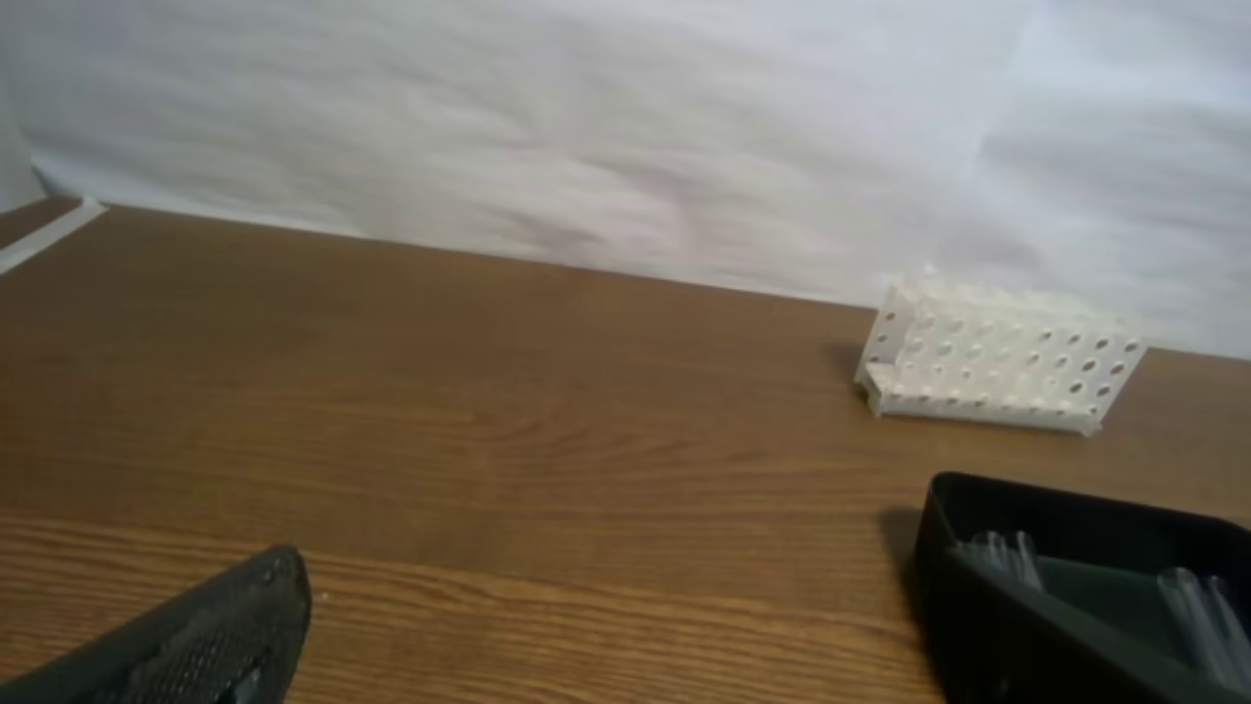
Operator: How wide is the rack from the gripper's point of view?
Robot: I'd put it at 97 millimeters.
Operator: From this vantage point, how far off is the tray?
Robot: 342 millimeters or so.
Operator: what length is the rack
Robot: close to 186 millimeters
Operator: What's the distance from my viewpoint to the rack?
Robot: That's 448 millimeters.
